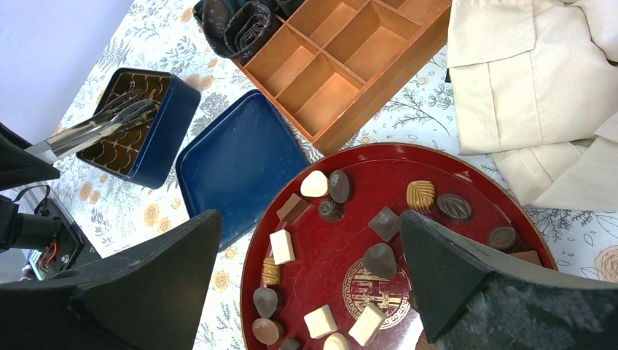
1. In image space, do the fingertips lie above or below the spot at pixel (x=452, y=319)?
Above
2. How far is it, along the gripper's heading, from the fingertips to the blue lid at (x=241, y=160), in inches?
8.9 in
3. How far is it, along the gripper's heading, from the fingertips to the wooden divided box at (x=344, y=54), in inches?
11.8 in
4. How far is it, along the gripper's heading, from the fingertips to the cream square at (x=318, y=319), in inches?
0.5 in
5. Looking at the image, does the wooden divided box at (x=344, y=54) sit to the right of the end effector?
Yes
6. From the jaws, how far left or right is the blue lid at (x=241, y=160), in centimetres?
Left by 10.0 cm
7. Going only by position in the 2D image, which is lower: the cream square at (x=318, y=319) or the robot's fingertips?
The cream square at (x=318, y=319)
